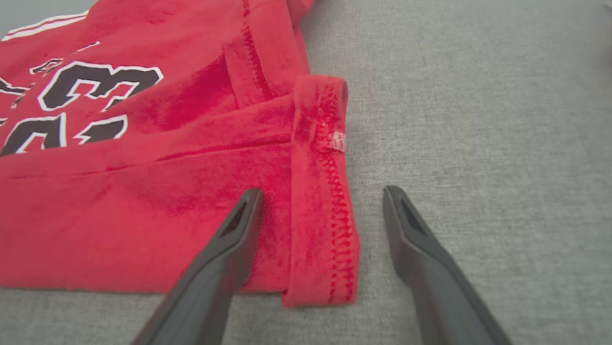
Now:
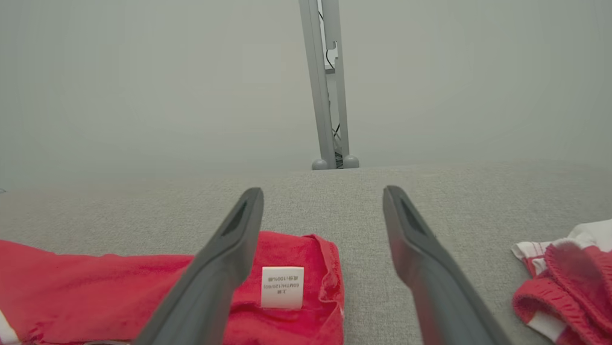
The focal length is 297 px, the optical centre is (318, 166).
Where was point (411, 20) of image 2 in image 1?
out of view
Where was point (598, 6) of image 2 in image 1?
out of view
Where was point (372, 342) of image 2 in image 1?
[404, 111]
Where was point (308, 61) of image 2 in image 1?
out of view
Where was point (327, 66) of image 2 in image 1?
out of view
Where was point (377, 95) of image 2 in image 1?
out of view
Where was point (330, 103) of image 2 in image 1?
out of view
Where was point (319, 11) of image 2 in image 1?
out of view
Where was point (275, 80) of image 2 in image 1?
out of view
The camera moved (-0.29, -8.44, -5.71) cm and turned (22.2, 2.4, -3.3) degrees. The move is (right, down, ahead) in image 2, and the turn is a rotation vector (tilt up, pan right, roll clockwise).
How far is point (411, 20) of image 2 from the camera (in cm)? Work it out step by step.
In image 1: out of view, so can't triangulate
Depth by eye: about 58.1 cm
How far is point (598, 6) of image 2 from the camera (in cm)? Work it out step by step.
In image 1: out of view, so can't triangulate
Depth by eye: about 52.8 cm
